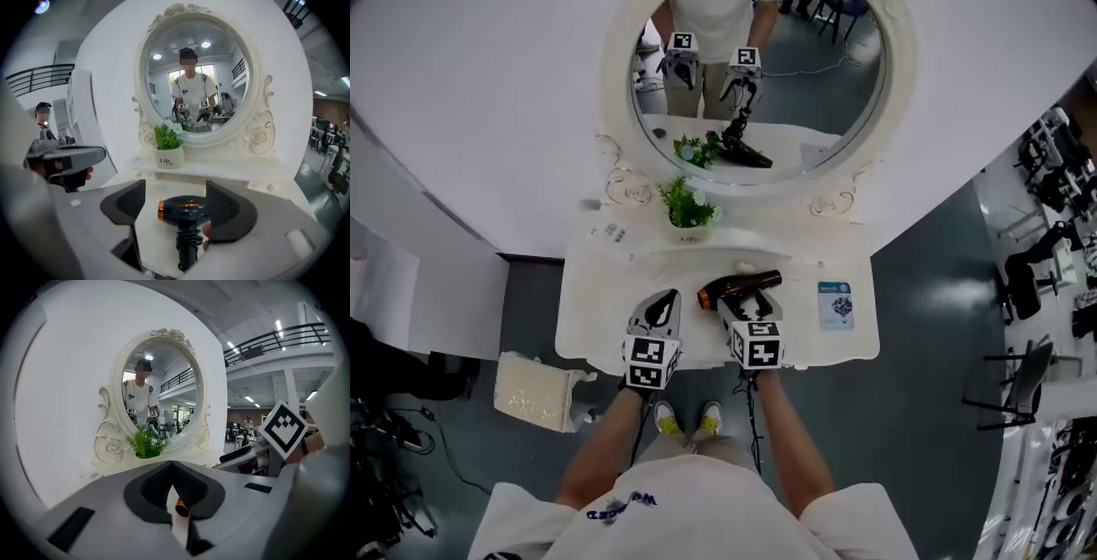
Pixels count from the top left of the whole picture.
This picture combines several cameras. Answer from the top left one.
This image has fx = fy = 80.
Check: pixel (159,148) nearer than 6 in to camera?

no

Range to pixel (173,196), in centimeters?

The depth is 29 cm.

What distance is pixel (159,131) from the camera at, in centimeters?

Approximately 32 cm.

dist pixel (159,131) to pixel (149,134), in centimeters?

Looks like 12 cm.

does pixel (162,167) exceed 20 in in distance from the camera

no

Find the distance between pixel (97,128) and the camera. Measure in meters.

The depth is 0.89 m.

